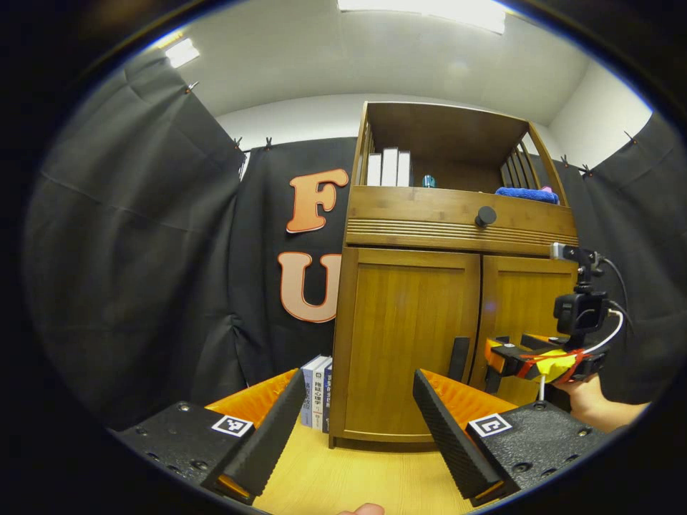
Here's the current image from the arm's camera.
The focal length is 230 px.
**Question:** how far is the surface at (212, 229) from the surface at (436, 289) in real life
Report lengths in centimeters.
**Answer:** 88.6

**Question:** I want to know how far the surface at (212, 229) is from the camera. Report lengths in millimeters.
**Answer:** 856

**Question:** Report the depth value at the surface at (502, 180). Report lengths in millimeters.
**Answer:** 744

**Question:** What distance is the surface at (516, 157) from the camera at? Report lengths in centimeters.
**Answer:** 59.4

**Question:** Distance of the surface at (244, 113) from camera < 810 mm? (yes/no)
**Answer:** no

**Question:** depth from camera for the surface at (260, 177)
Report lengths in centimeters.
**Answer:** 104.5

